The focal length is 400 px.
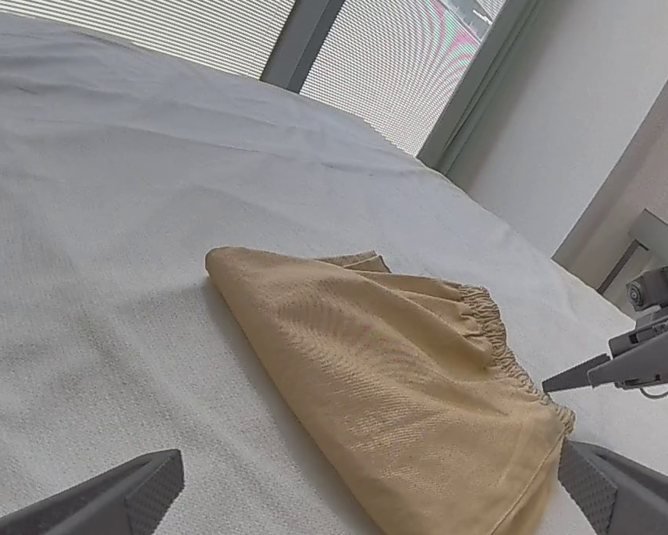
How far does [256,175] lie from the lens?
0.52m

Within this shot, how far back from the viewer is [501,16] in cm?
171.2

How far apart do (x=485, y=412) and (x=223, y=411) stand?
0.558 feet

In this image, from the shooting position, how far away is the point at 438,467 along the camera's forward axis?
197 mm

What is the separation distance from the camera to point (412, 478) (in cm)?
18.8

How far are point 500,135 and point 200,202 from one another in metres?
1.97

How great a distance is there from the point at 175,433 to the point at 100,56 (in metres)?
0.80

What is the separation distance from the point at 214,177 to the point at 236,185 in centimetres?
2.7

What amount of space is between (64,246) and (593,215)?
7.710 feet

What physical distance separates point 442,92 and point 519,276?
1.53m

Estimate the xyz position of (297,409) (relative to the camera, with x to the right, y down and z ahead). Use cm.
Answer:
(-2.1, 8.0, 22.3)

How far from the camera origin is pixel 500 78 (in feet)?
6.23

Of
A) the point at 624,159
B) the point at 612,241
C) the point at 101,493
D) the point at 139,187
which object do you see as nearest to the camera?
the point at 101,493

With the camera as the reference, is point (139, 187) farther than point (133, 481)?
Yes

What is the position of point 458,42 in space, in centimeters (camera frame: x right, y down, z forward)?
(59.9, -110.1, 175.3)

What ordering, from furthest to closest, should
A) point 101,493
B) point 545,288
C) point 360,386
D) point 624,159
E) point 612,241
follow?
point 612,241 > point 624,159 > point 545,288 > point 360,386 > point 101,493

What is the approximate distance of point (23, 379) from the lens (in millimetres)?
168

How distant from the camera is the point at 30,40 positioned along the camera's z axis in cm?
57.4

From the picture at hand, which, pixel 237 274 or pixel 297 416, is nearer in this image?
pixel 297 416

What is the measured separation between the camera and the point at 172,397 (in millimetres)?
204

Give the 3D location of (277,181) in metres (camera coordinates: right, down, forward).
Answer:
(-0.077, -0.115, 0.536)

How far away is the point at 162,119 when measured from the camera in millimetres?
534

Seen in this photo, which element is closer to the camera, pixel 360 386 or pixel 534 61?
pixel 360 386
